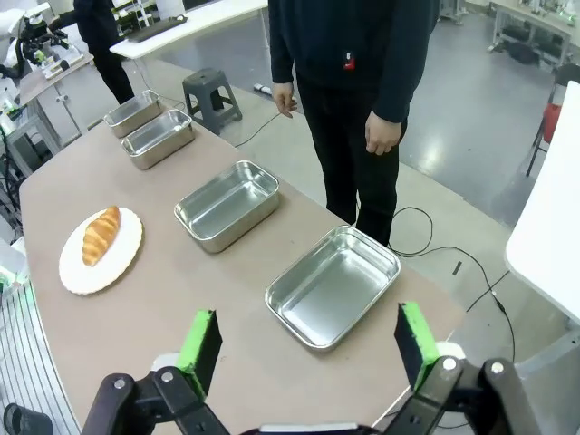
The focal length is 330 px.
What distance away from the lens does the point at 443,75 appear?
254.8 centimetres

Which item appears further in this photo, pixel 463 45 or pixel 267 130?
pixel 463 45

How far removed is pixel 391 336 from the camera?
0.44 meters

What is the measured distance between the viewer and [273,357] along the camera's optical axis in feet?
1.47

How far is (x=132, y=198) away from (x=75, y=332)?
13.28 inches

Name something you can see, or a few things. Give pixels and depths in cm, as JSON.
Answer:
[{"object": "bread", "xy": [101, 234], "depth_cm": 60.0}]

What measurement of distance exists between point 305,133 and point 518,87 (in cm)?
212.6

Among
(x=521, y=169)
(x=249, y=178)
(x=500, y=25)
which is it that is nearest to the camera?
(x=249, y=178)

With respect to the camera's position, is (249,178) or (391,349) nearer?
(391,349)

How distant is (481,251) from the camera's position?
1.45m

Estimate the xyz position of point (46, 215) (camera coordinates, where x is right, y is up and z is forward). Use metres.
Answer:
(-0.680, 0.024, 0.736)

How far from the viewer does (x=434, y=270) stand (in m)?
1.44

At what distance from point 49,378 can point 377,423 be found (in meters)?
0.76

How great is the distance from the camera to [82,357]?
47.3 centimetres

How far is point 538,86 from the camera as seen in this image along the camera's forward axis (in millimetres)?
2355

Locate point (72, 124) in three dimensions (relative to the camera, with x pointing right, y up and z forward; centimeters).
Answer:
(-225.4, 102.8, 276.2)

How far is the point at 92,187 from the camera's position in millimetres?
772

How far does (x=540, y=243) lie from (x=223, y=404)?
0.62 meters
